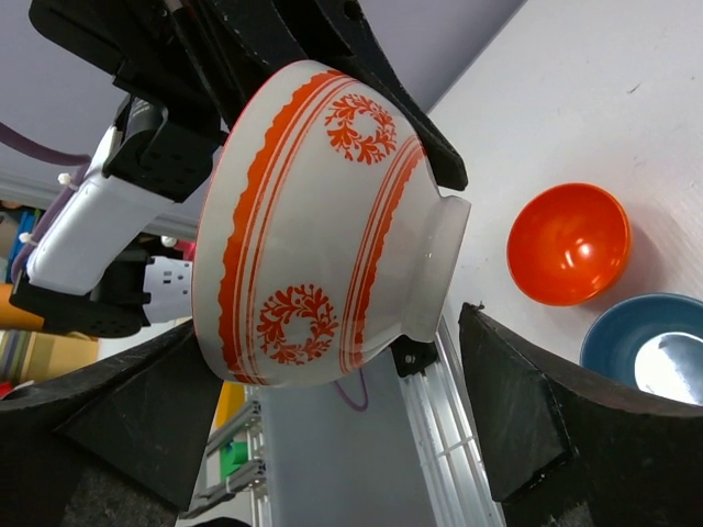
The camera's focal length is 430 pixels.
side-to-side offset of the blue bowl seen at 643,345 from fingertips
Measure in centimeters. right 24.1 cm
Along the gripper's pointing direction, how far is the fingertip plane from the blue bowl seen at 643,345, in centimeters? approx. 9.6 cm
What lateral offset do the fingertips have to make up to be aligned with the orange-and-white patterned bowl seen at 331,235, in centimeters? left 0.2 cm
